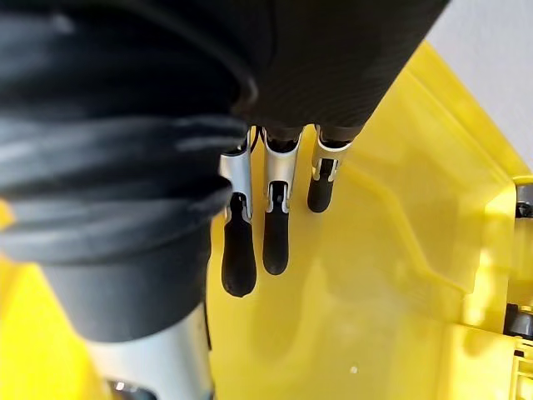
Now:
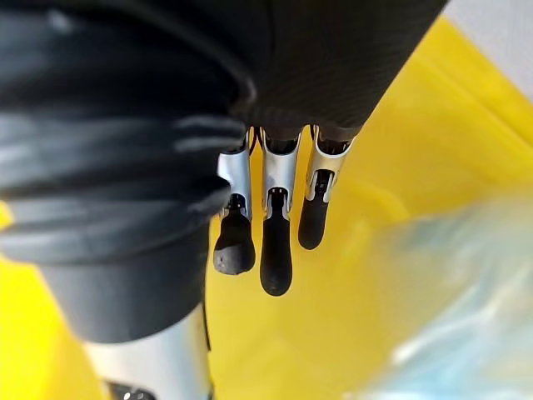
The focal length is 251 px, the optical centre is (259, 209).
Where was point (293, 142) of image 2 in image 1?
on the gripper
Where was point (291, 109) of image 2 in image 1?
on the gripper
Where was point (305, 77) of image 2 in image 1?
on the gripper
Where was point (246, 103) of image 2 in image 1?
on the gripper
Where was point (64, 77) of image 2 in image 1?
on the gripper
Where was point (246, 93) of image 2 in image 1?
on the gripper
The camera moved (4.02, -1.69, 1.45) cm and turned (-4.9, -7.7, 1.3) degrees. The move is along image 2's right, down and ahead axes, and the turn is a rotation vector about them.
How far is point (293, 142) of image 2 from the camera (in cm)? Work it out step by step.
In image 1: it moves with the camera, so can't triangulate
Depth by eye ≈ 11.2 cm
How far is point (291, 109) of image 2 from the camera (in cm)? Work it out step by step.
In image 1: it moves with the camera, so can't triangulate
Depth by eye ≈ 7.3 cm
